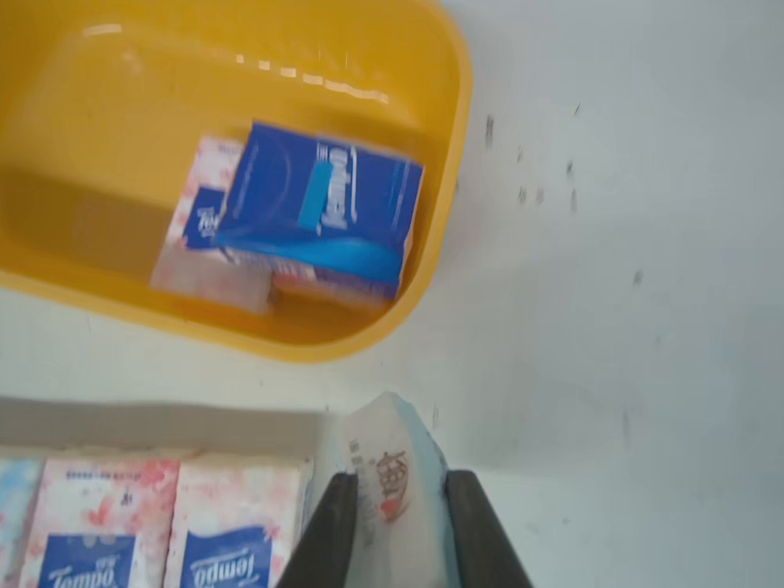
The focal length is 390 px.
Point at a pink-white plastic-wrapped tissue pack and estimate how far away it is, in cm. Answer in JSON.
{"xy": [106, 504], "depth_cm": 15.7}
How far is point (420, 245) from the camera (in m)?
0.166
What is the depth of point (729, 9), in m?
0.288
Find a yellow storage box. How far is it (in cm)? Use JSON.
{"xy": [74, 32], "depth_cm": 23.4}
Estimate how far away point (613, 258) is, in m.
0.228
